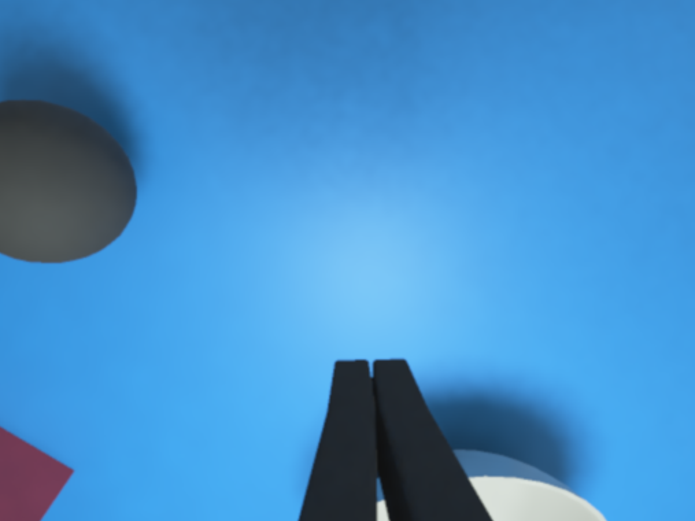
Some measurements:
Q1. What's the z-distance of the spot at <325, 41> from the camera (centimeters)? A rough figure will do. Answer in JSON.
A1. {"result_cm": 17}

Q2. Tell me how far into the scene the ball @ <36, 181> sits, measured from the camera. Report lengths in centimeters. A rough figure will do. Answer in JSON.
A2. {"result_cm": 13}

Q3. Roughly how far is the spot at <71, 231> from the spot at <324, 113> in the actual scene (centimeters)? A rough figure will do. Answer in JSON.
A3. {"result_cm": 12}

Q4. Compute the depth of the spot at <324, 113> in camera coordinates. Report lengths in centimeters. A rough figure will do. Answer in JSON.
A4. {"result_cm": 18}

